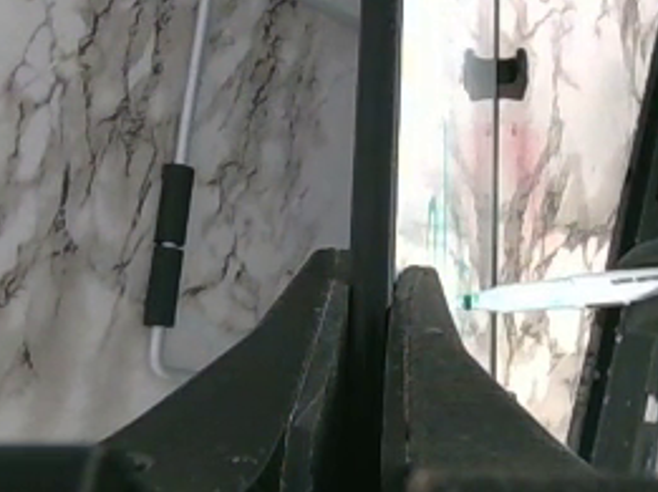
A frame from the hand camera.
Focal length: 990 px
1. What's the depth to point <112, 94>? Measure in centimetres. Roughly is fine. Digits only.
32
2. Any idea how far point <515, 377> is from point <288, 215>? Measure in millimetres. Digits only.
164
